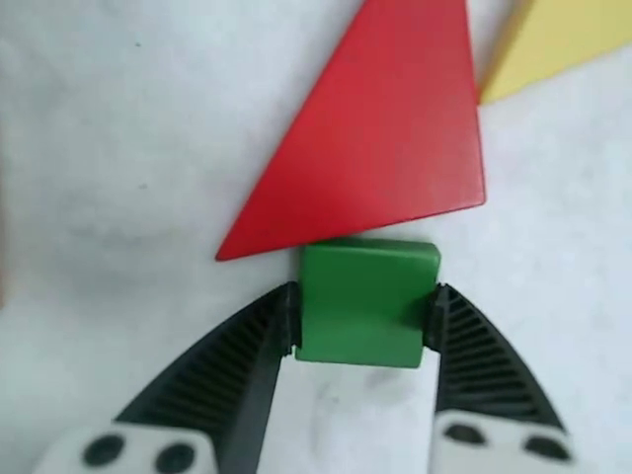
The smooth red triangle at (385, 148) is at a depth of 10 cm.
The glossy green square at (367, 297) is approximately 3 cm in width.
